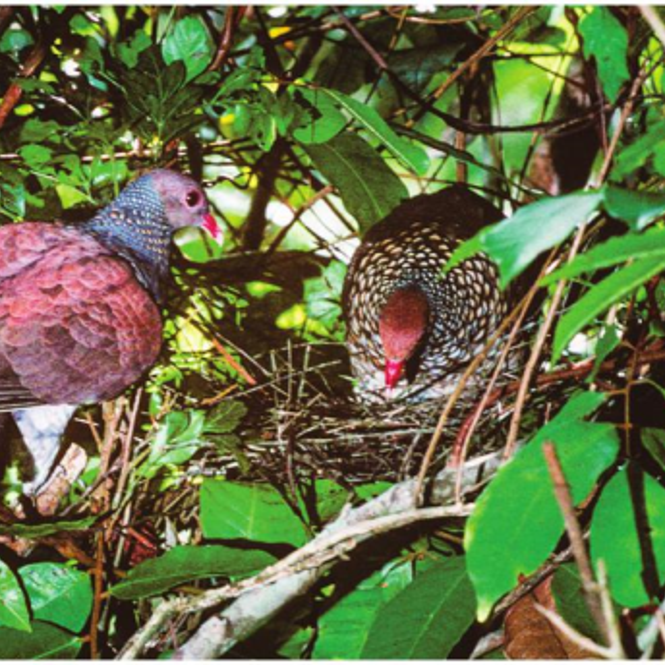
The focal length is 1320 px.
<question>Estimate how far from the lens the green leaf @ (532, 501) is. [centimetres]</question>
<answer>78.7</answer>
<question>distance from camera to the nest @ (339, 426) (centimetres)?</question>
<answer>116.8</answer>
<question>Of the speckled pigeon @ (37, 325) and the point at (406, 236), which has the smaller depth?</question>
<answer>speckled pigeon @ (37, 325)</answer>
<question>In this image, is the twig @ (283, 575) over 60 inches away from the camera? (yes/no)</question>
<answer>no</answer>
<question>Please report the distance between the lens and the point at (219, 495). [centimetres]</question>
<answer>98.8</answer>
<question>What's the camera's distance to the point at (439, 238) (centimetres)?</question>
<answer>133.0</answer>
